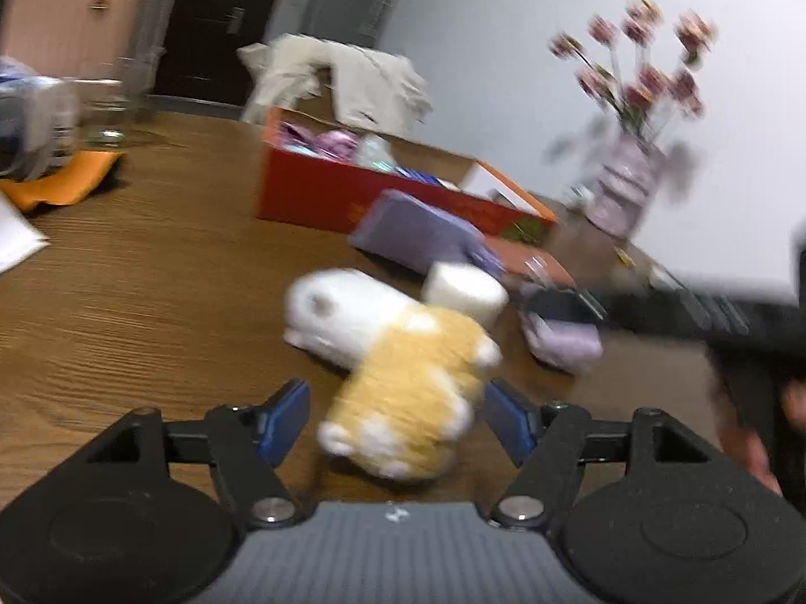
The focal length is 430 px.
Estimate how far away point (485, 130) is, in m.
1.560
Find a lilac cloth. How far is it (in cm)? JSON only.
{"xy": [402, 229], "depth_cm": 33.2}
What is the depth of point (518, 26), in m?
1.396
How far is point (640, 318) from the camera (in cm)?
14.0
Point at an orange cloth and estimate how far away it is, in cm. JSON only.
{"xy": [87, 168], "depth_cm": 31.0}
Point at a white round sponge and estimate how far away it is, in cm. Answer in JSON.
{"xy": [462, 288], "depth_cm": 31.7}
